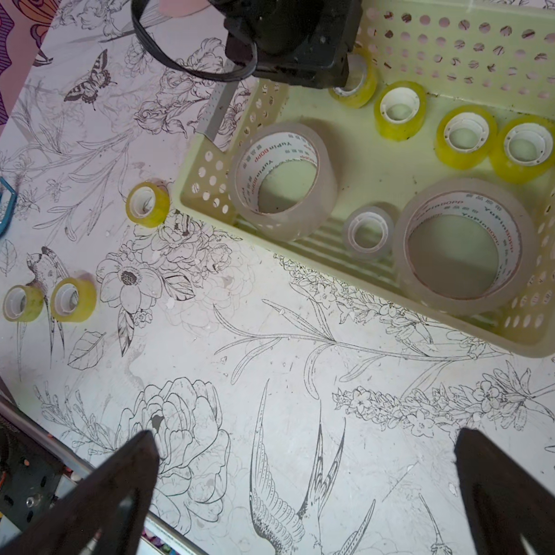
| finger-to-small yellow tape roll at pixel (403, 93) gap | 310 millimeters. |
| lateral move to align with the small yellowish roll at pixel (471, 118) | Right: 143 millimeters. |
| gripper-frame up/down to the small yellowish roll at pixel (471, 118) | Up: 79 millimeters. |
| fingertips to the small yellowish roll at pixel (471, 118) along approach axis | 243 millimeters. |
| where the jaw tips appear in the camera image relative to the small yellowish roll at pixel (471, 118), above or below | Below. |
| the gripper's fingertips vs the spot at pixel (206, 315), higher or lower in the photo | Lower. |
